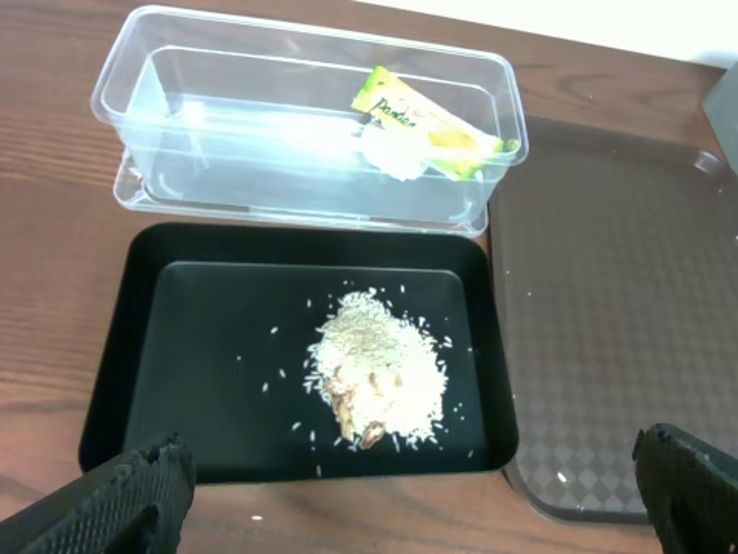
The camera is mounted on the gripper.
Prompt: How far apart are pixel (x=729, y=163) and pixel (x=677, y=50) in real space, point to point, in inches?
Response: 8.0 inches

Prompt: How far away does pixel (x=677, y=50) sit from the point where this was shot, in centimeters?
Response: 65.1 centimeters

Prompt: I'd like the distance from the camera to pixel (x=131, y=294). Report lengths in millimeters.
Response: 363 millimeters

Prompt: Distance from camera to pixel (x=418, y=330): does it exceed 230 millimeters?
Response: yes

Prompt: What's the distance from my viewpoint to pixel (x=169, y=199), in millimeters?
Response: 441 millimeters

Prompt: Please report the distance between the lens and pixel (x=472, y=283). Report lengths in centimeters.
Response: 41.8 centimeters

